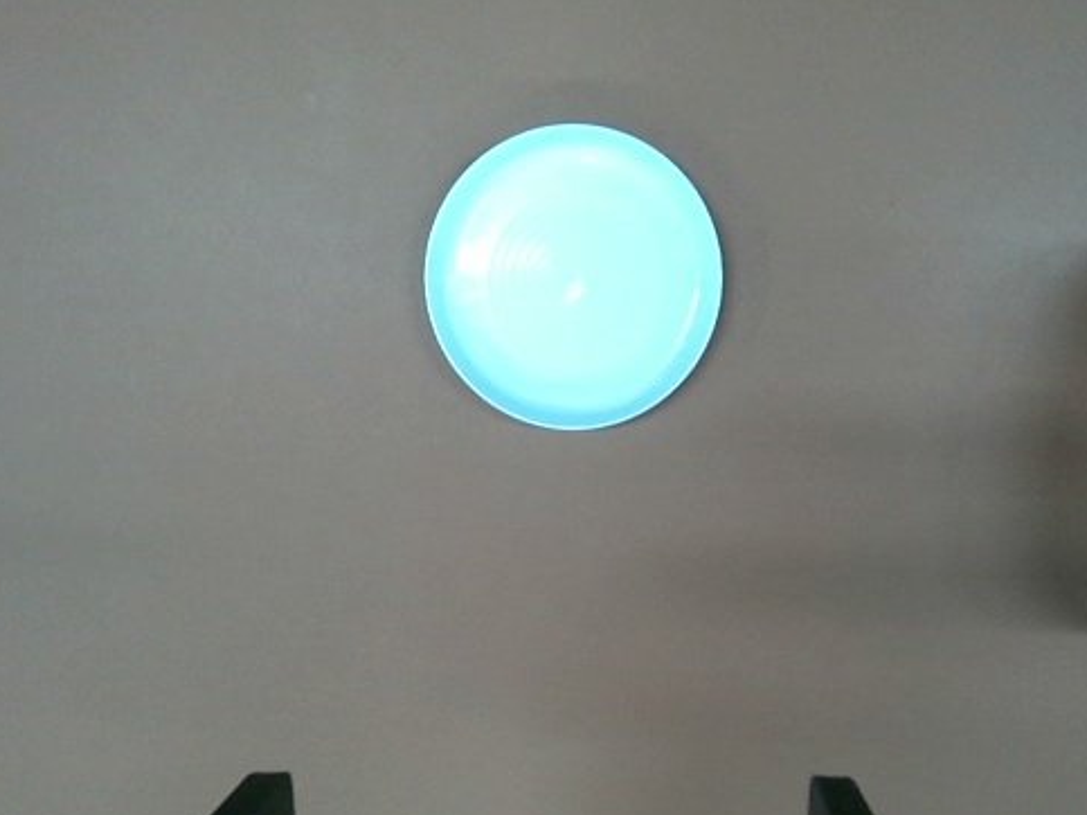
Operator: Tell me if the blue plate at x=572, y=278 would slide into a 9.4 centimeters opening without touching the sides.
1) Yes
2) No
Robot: 2
